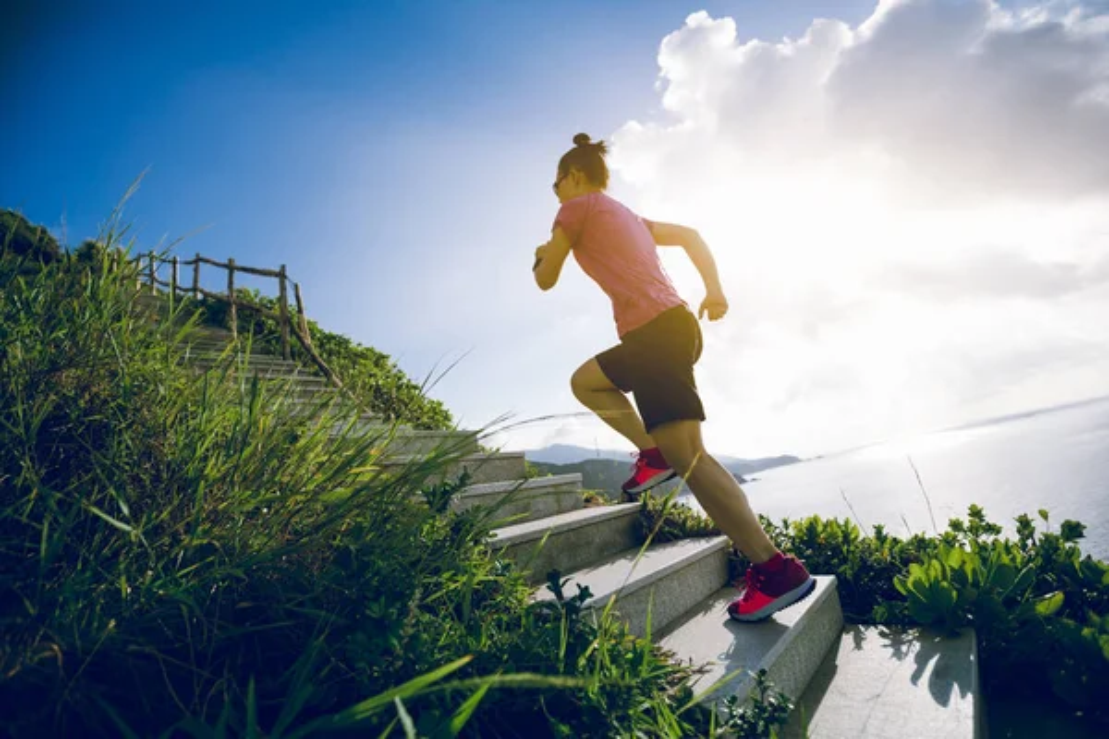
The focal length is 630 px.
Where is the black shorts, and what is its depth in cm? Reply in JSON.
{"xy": [658, 368], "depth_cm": 181.8}
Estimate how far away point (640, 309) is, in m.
1.891
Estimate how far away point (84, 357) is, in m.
1.221
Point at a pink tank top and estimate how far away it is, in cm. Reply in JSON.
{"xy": [618, 257], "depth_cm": 196.3}
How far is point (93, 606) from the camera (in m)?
0.935
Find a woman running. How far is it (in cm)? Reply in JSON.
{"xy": [655, 363], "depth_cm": 183.1}
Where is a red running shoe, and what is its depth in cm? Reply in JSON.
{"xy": [771, 590], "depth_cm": 169.7}
